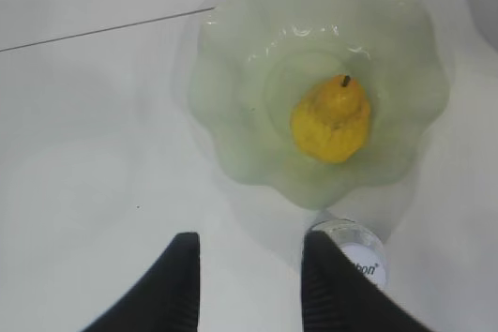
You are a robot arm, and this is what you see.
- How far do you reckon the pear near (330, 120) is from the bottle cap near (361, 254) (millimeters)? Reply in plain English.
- The distance of the pear near (330, 120) from the bottle cap near (361, 254) is about 148 mm.
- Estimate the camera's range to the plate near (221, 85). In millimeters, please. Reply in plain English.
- The image puts the plate near (221, 85) at a depth of 427 mm.
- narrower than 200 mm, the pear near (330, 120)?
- yep
